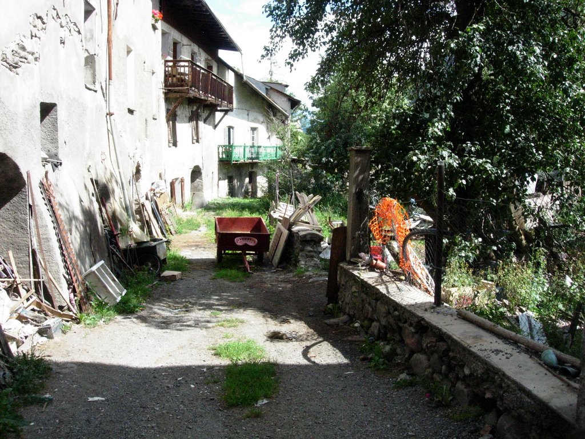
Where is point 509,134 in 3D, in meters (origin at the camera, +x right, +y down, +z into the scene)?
(3.39, -1.33, 8.26)

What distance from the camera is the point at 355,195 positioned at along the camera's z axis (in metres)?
7.58

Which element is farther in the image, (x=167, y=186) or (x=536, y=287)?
(x=167, y=186)

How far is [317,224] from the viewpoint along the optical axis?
13266 millimetres

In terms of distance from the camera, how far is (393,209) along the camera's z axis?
21.9 ft

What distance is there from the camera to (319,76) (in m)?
10.6

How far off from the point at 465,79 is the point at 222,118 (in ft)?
67.4

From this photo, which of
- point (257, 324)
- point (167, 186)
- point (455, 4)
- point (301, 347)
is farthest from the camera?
point (167, 186)

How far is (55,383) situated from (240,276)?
20.5 ft

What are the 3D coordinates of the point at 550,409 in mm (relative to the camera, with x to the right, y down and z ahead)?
(1484, 1093, 3041)

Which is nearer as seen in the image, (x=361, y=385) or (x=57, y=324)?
(x=361, y=385)

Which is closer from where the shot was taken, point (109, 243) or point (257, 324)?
point (257, 324)

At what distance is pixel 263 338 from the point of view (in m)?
6.84

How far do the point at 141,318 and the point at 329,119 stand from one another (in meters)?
7.53

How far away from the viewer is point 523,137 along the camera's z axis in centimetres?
837

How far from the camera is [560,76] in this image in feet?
26.3

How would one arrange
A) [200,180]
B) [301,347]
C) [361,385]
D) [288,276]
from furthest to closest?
[200,180] > [288,276] > [301,347] > [361,385]

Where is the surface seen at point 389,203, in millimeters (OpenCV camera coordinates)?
(1236, -199, 6707)

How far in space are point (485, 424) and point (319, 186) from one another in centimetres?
1799

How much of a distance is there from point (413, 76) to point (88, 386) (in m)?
7.60

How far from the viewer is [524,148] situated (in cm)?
820

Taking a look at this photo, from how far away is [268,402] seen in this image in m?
4.73

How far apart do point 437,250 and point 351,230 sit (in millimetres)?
2376
